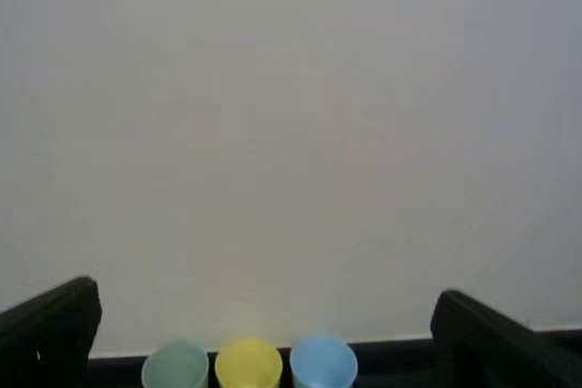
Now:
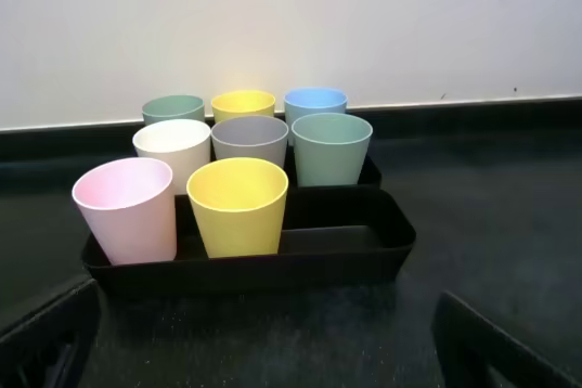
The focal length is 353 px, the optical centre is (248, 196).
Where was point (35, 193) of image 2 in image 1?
out of view
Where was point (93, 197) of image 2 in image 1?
out of view
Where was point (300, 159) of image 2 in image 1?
out of view
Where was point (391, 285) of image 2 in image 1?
out of view
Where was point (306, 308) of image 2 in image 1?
out of view
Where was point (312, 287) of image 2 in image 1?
out of view
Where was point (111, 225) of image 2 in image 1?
out of view
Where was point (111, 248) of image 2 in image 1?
out of view
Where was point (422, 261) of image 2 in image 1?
out of view
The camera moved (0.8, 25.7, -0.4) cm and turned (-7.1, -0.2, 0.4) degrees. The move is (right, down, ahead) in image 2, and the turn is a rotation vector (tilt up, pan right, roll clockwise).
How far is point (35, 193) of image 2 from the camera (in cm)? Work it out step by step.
Same point in image 1: out of view, so can't triangulate
Estimated depth ~ 44.3 cm
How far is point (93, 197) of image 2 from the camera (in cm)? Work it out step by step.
Same point in image 1: out of view, so can't triangulate
Estimated depth ~ 28.1 cm
